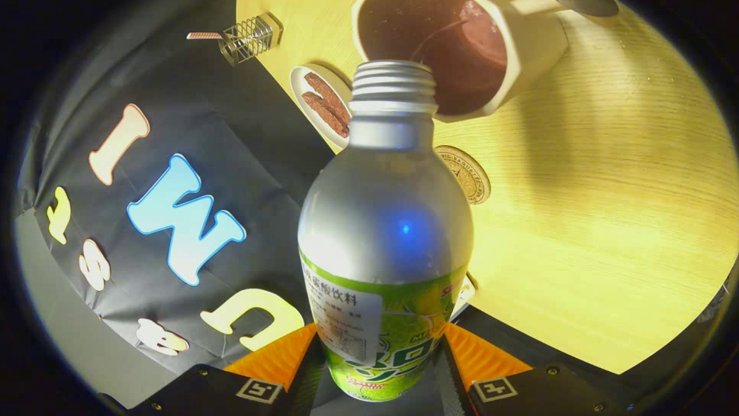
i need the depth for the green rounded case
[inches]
can't see any green rounded case
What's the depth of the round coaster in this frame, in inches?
11.8
